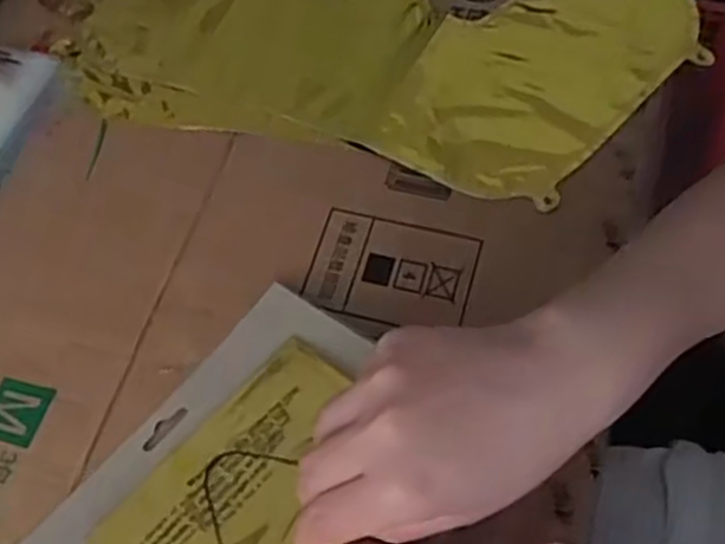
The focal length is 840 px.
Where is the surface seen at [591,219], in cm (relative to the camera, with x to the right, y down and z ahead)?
(13.5, -3.1, 49.3)

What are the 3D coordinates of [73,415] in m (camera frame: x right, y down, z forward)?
(-0.151, 0.075, 0.444)

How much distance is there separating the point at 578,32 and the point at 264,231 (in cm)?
25.3

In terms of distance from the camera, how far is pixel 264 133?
0.526 metres

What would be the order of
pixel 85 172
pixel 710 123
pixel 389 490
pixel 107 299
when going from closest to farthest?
pixel 389 490 < pixel 107 299 < pixel 85 172 < pixel 710 123

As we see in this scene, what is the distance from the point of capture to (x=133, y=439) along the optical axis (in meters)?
0.433

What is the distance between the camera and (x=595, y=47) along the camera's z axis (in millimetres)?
557

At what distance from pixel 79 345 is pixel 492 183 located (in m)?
0.253

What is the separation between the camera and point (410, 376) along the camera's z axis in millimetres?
304

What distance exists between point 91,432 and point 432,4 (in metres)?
0.356

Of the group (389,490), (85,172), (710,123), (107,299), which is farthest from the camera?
(710,123)

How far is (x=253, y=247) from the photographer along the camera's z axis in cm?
48.8

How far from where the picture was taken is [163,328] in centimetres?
46.7

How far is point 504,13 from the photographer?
570 mm

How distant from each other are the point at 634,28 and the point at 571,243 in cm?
17.5

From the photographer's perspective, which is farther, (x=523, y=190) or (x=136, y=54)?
(x=136, y=54)

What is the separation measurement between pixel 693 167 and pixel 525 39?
50.4 centimetres

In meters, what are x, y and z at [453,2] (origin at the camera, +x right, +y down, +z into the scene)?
(0.063, -0.185, 0.581)

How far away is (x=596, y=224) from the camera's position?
493 mm

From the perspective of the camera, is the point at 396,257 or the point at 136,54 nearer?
the point at 396,257

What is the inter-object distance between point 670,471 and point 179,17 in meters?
0.472

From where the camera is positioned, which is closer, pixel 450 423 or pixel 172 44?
pixel 450 423

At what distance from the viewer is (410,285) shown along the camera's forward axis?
1.552ft
